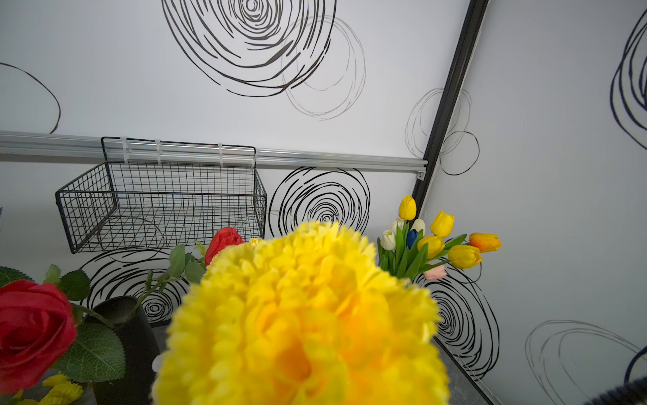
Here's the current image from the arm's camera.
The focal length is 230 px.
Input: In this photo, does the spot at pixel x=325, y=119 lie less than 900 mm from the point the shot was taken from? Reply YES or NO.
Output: YES
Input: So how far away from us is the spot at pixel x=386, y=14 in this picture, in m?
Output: 0.515
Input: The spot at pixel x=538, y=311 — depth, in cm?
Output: 47.9
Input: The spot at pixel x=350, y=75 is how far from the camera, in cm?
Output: 54.0
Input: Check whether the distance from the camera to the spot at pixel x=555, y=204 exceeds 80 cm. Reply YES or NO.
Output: NO
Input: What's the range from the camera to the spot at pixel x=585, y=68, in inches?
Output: 16.2
